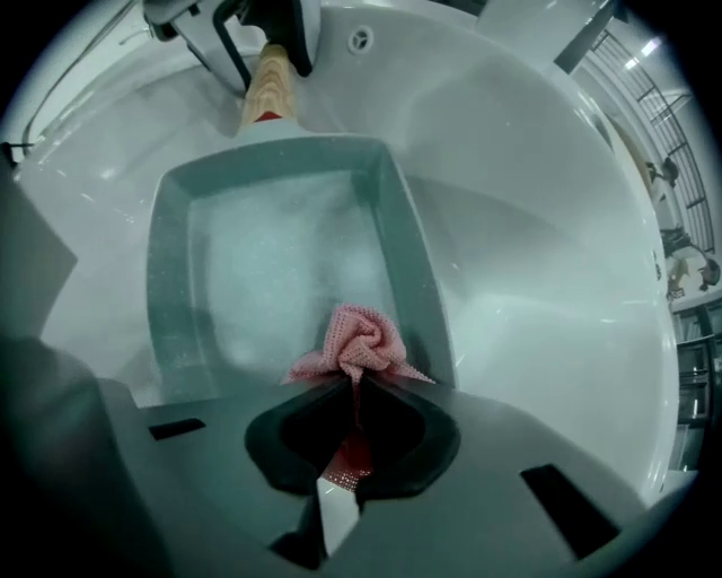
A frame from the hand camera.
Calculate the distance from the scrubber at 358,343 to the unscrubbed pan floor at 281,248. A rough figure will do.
83 mm
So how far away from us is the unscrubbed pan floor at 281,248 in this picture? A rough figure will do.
112 mm
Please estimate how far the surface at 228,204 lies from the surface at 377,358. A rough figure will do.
153 mm
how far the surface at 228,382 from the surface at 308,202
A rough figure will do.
143 mm
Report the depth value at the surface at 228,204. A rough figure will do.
103 mm
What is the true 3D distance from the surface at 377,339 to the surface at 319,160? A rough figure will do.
135 mm
